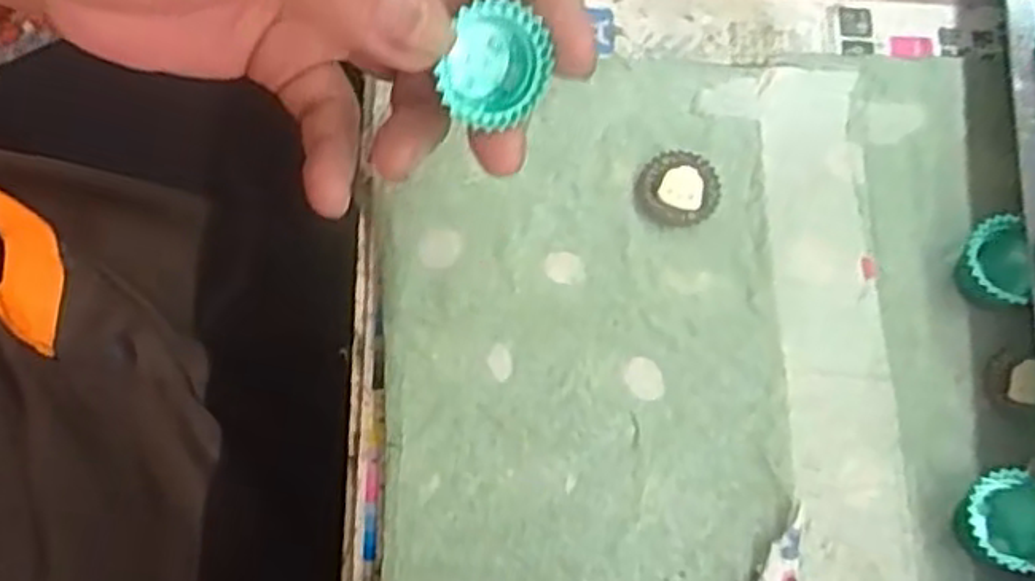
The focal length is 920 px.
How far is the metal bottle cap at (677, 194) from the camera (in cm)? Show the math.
Edges: (634, 189), (720, 189)
Real size: about 3.2 cm
Apparent size = 720 - 634 = 86 px
Distance = focal length * real size / apparent size = 920 * 3.2 / 86 = 34.2 cm
